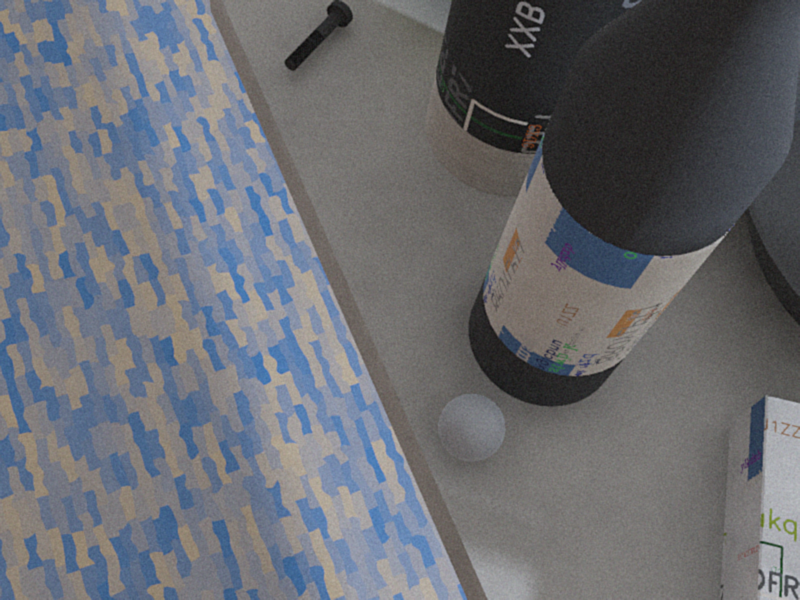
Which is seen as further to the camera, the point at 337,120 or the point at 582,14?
the point at 337,120

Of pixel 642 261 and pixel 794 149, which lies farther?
pixel 794 149

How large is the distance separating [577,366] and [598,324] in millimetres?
43

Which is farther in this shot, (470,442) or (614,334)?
(470,442)

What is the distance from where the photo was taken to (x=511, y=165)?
49.2cm

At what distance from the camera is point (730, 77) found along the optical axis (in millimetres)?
274

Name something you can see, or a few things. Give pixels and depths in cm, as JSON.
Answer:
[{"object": "bolt", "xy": [333, 20], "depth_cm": 54.4}]

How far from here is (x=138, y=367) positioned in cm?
127.1

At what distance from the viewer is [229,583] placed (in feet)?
3.813

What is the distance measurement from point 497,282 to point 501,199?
0.363ft

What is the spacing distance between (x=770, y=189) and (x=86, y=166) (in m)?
1.095

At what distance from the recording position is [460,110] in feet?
1.563

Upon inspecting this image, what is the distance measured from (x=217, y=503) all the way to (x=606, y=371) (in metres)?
0.858

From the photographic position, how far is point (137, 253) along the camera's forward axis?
1345 millimetres

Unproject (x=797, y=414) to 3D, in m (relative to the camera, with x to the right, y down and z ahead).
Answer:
(0.179, 0.052, 0.434)

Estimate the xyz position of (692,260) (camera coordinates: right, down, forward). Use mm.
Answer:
(104, -14, 343)

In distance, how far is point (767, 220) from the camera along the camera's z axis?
0.525 m

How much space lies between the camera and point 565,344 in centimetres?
40.3
